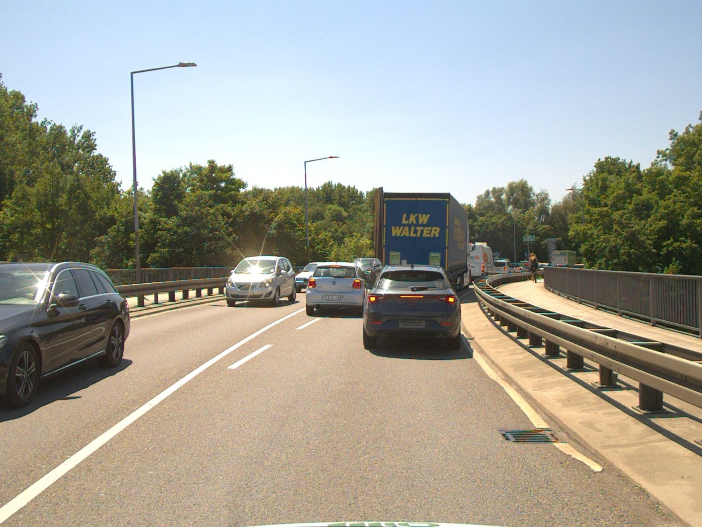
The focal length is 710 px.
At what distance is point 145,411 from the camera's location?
285 inches

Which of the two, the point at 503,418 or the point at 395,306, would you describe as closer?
the point at 503,418

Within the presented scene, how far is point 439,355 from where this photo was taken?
39.1ft

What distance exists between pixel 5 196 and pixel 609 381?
232 ft

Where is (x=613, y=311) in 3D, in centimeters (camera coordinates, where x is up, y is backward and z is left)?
(-113, -1780, -657)

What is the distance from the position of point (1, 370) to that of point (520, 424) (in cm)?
517

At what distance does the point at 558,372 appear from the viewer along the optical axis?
30.2 feet

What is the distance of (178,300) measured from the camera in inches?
956

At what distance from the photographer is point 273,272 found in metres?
24.4

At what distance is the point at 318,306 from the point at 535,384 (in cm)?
1177

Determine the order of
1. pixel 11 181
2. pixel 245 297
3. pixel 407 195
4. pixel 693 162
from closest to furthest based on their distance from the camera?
pixel 245 297
pixel 407 195
pixel 11 181
pixel 693 162

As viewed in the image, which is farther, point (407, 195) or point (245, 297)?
point (407, 195)

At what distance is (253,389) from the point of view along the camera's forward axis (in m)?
8.52

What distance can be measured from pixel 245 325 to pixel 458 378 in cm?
827

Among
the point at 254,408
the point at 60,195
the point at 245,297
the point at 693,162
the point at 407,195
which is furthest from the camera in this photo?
the point at 693,162

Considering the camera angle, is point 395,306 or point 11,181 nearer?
point 395,306

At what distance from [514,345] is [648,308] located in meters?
3.96

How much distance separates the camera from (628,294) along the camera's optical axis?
1591 cm

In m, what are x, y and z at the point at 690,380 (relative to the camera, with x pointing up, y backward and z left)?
(-0.85, -5.41, -2.58)

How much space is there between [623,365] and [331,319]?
12.7 metres

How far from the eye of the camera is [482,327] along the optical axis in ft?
51.7

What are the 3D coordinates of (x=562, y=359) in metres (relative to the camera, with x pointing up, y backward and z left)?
(-1.32, -10.25, -3.05)

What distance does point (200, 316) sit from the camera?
19.2 meters
